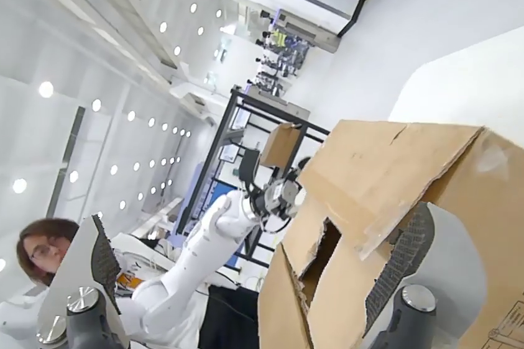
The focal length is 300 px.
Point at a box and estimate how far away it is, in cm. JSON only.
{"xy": [281, 144], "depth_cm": 141.8}
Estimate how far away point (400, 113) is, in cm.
65.3
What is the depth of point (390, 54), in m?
2.727
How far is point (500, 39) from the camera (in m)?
0.412
